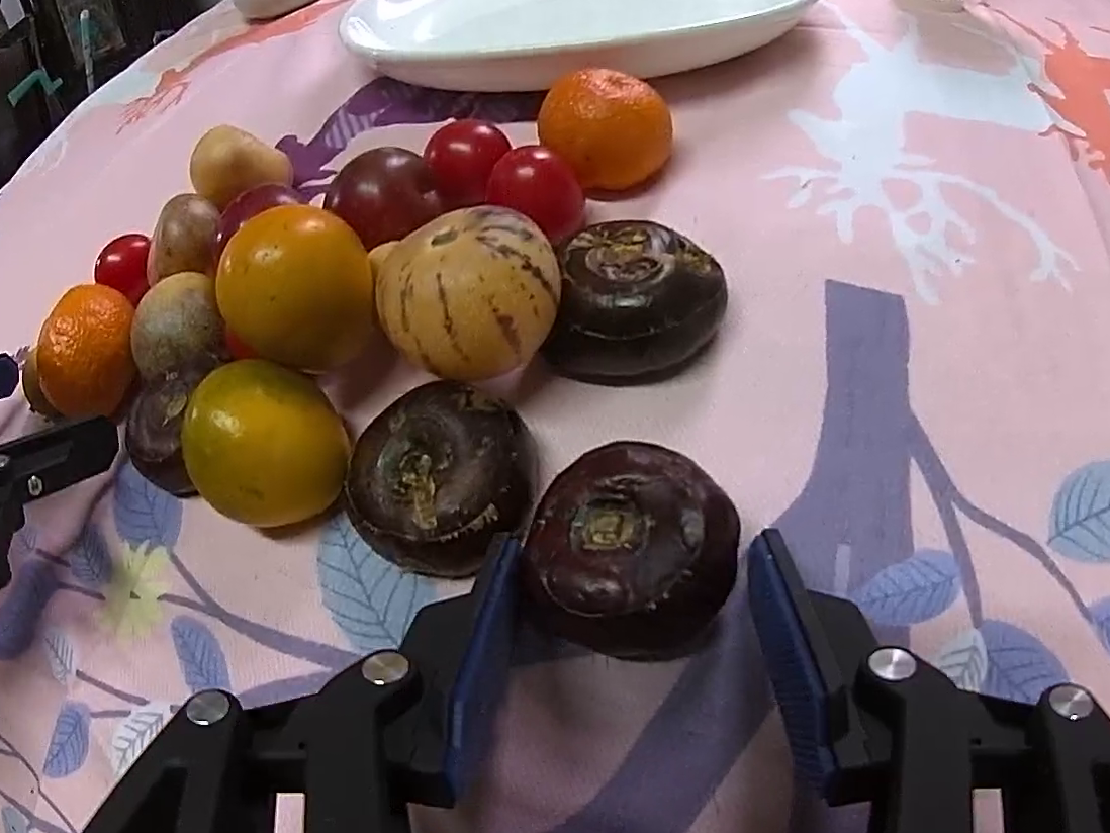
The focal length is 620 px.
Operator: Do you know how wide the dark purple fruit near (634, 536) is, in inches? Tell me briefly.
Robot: The real width of the dark purple fruit near (634, 536) is roughly 1.5 inches.
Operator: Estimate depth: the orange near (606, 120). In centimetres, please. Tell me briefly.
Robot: Looking through the camera, the orange near (606, 120) is about 17.8 centimetres away.
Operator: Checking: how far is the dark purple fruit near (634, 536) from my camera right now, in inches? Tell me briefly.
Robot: The range from the camera to the dark purple fruit near (634, 536) is 4.2 inches.
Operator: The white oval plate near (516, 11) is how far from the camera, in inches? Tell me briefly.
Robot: The white oval plate near (516, 11) is at a depth of 11.9 inches.
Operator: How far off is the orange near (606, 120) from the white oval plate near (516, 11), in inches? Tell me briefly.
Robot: The white oval plate near (516, 11) and the orange near (606, 120) are 7.5 inches apart.
